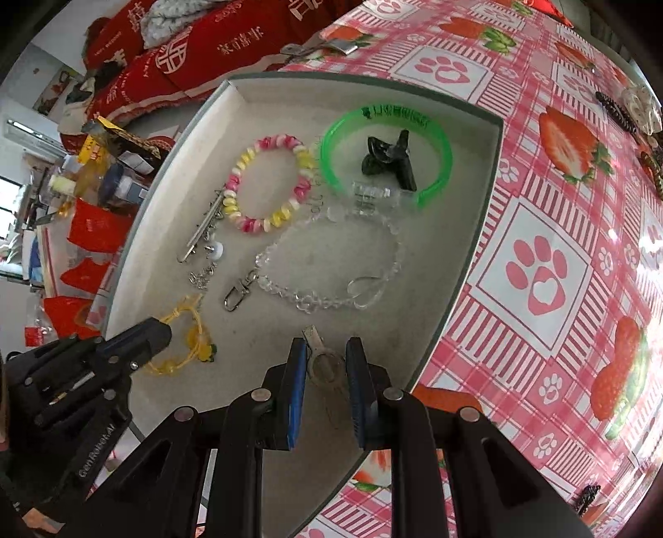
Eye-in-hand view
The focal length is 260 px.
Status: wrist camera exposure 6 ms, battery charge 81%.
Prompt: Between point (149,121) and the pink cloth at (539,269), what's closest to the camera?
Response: the pink cloth at (539,269)

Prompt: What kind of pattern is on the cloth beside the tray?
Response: Pink and white checks with paw prints and strawberries

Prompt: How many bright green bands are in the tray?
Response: There is one bright green band.

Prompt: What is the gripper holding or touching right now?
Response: The gripper doesn't seem to be holding anything; its open jaws are over the tray, near a pale, looped object.

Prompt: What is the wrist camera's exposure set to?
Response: 6 ms

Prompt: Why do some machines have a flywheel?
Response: A flywheel stores spinning energy, which helps keep the machine's speed steady.

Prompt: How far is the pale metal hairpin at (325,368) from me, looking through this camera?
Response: about 12.8 centimeters

